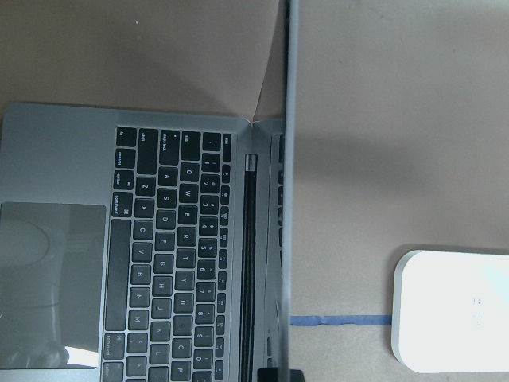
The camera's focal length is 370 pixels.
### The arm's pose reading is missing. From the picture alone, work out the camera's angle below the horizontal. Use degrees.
78 deg

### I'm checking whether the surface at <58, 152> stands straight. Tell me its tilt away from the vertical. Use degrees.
89 deg

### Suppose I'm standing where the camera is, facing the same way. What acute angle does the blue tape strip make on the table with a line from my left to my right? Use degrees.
3 deg

